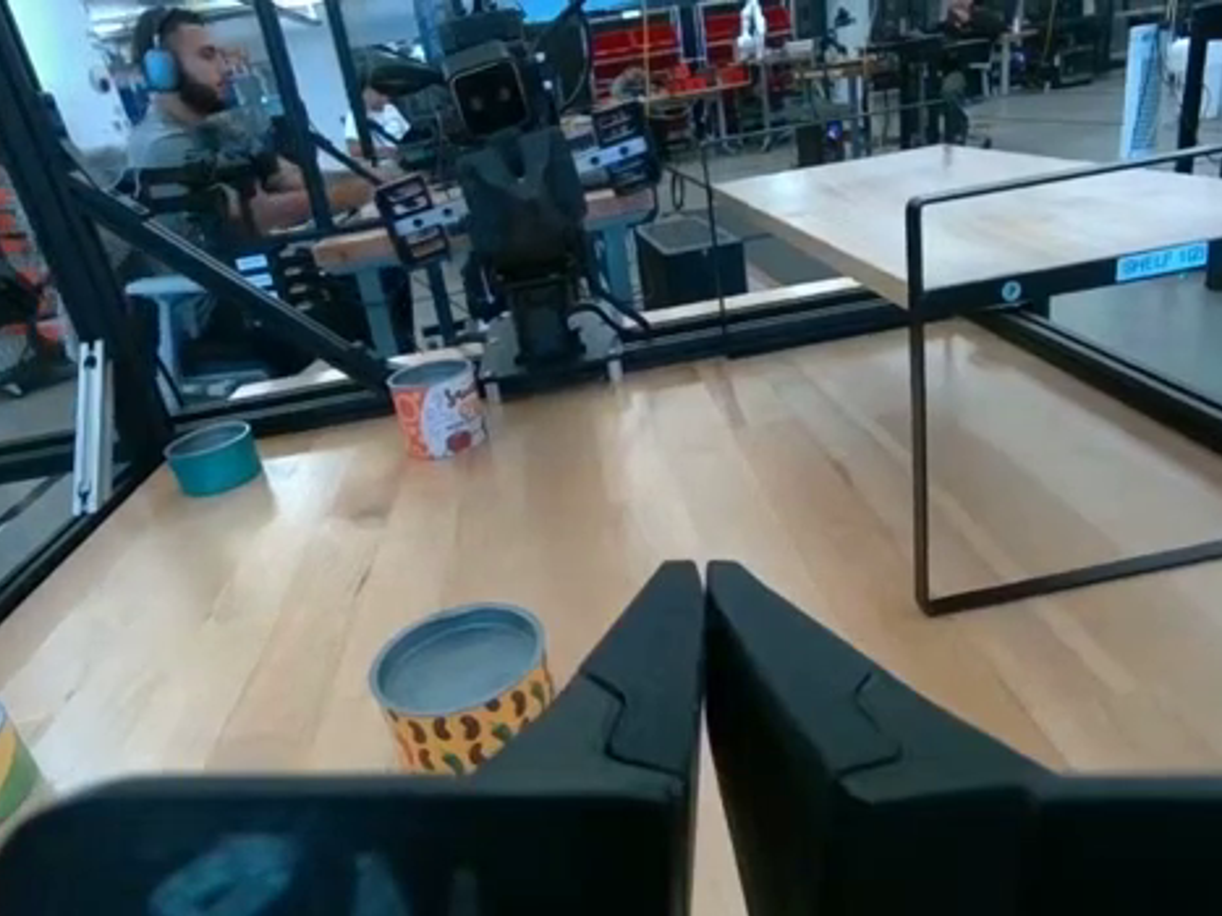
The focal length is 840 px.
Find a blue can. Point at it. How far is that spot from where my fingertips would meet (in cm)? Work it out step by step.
Where the fingertips would meet: pixel (705, 608), depth ≈ 10.9 cm
Blue can: pixel (213, 459), depth ≈ 63.7 cm
Ahead = object depth - fingertip depth = 63.7 - 10.9 = 52.8 cm
Right of the fingertips ≈ -32.3 cm
Down from the fingertips ≈ -2.3 cm
Total distance = √(ahead² + right² + down²) = √(52.8² + (-32.3)² + (-2.3)²) = 61.9 cm
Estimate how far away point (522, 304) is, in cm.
72.8
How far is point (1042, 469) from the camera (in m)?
0.47
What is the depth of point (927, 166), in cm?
59.8
